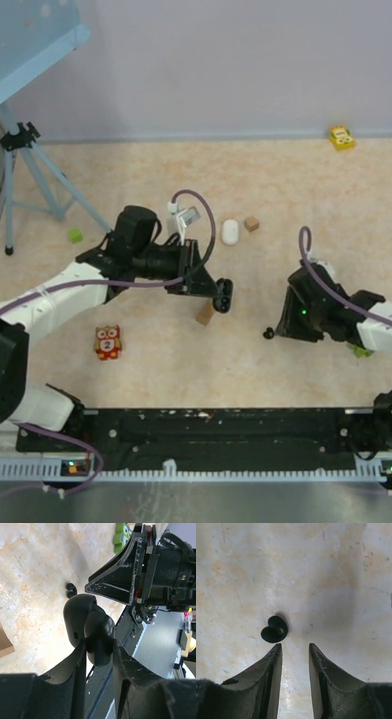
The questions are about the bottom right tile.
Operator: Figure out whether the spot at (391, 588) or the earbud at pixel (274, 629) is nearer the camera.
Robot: spot at (391, 588)
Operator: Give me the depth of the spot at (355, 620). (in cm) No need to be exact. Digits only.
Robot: 14
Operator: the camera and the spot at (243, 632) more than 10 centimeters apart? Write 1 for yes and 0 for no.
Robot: 1
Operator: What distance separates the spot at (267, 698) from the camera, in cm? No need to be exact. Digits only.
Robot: 7
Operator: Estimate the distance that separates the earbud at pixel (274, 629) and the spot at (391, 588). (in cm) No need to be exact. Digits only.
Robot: 10
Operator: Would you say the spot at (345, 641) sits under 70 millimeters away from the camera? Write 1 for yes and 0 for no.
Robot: 0
